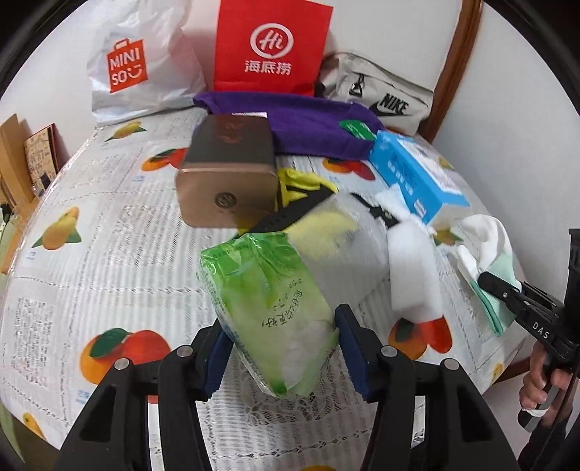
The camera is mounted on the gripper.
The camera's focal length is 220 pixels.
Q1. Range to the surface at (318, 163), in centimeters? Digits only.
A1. 28.8

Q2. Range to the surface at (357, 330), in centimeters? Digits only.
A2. 9.1

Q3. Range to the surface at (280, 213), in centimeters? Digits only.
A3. 18.6

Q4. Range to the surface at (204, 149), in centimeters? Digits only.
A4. 16.1

